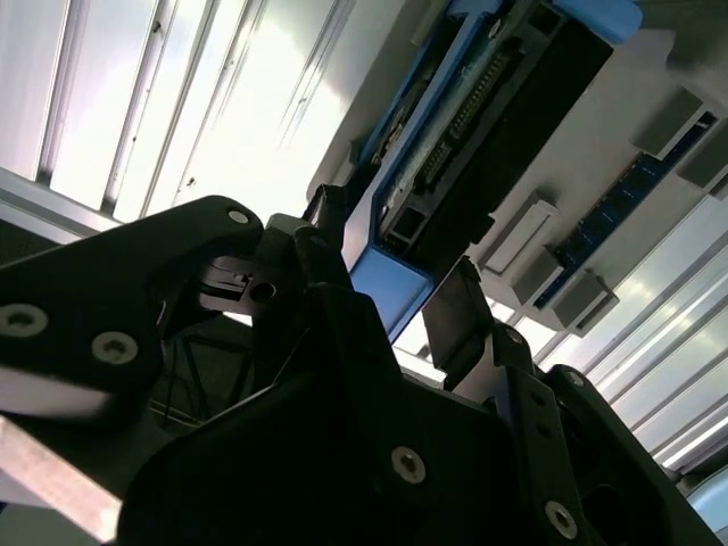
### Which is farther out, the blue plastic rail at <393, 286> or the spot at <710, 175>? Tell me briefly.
The spot at <710, 175>, I'd say.

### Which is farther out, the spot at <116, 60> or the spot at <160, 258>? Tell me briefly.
The spot at <116, 60>, I'd say.

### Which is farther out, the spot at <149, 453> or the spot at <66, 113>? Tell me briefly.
The spot at <66, 113>, I'd say.

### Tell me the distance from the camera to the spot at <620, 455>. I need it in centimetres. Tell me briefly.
About 9.5 cm from the camera.

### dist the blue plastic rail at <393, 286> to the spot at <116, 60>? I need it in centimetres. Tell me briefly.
I get 22.0 cm.

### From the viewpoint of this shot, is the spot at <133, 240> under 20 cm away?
yes

